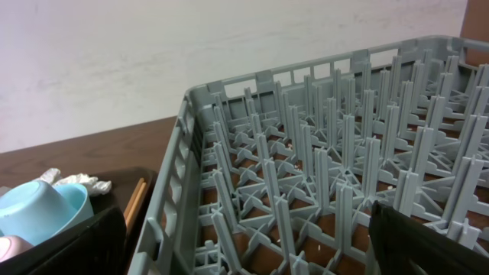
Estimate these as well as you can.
Depth of the cup located at <42, 210> from the viewer (centimetres)? Answer: 28.4 cm
Determine the axial distance between the fingertips and the chopsticks located at <134, 200>. In centimetres, please. Answer: 21.7 cm
What's the sideways correction so the jaws line up with the cup located at <42, 210> (centimetres)? Answer: Left: 23.2 cm
How far must I translate sideways so my jaws align with the chopsticks located at <134, 200> (centimetres)? Answer: Left: 15.9 cm
